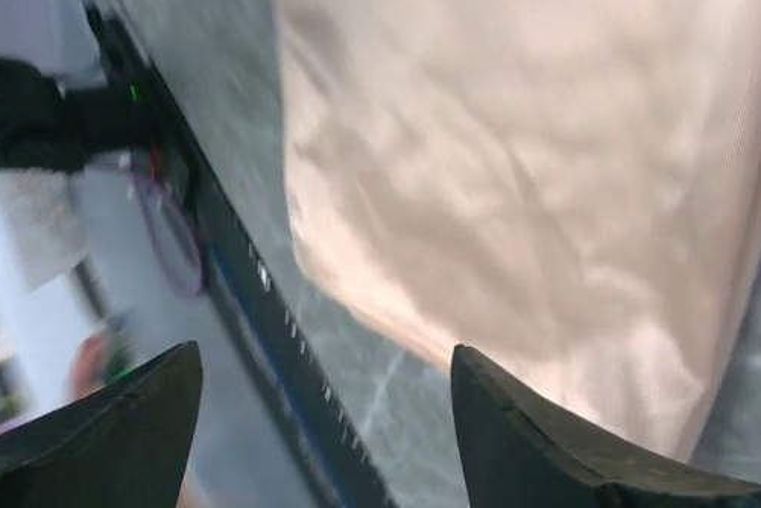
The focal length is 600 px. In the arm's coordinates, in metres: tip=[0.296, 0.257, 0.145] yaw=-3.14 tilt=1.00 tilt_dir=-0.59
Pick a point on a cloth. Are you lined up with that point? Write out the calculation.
Cloth: at (543, 114)
Going straight down, the gripper lands at: (589, 261)
Error right in the picture: about -0.025 m
Error up in the picture: about 0.049 m
Picture right, in the arm's axes = (cos(yaw), sin(yaw)) = (cos(-3.14), sin(-3.14)) = (-1.000, -0.002)
Picture up, in the arm's axes = (-sin(yaw), cos(yaw)) = (0.002, -1.000)
Move = error right * picture right + error up * picture up = -0.025 * (-1.000, -0.002) + 0.049 * (0.002, -1.000) = (0.025, -0.049) m
Goal = tip + move = (0.296, 0.257) + (0.025, -0.049) = (0.321, 0.208) m
Length of the move = sqrt(0.025^2 + (-0.049)^2) = 0.055 m
Lined up (within 0.02 m)? 0.055 >= 0.02, so no
